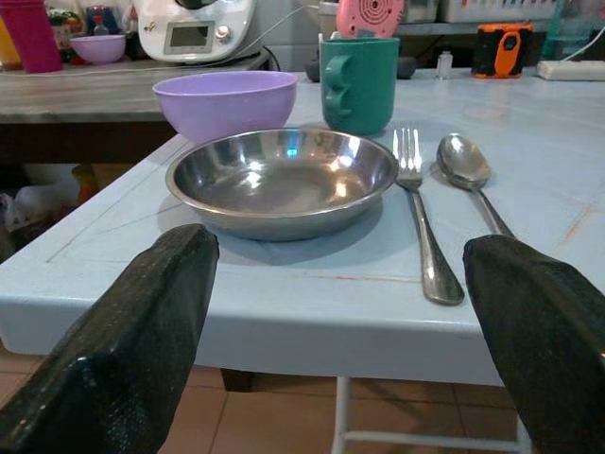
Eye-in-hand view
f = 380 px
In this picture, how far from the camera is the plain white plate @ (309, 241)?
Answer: No plain white plate in view, so I can't say.
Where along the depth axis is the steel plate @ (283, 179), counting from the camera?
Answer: 309 millimeters from the camera.
